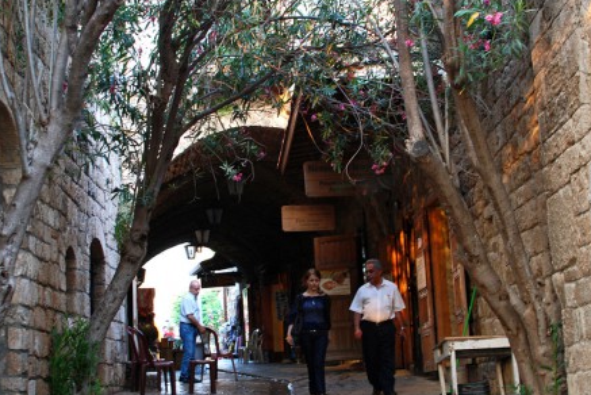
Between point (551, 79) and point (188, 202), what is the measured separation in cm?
1486

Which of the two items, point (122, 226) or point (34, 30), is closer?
point (34, 30)

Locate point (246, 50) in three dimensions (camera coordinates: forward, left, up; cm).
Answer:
(915, 46, 138)

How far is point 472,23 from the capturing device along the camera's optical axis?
6553mm

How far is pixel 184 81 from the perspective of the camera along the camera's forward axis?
9.15 metres

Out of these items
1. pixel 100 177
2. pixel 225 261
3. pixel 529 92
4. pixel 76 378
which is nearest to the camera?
pixel 529 92

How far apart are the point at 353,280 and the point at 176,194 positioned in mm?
4344

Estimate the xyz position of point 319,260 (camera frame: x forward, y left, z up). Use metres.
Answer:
(15.81, -0.40, -1.02)

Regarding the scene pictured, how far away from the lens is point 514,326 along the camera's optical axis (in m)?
5.94

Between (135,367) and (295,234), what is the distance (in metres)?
9.56

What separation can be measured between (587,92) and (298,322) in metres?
4.97

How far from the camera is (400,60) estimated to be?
6253 mm

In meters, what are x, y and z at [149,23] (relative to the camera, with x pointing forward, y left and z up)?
(9.03, 1.35, 1.61)

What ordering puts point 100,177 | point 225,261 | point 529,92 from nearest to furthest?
point 529,92
point 100,177
point 225,261

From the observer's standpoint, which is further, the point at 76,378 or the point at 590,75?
the point at 76,378

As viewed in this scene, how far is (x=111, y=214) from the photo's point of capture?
13546mm

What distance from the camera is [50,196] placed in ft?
29.8

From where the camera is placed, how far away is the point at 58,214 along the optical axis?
31.1 feet

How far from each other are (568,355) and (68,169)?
5846mm

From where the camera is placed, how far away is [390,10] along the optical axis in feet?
27.3

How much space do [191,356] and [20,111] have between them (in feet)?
23.2

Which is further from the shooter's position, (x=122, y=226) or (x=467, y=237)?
(x=122, y=226)

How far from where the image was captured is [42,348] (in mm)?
8529
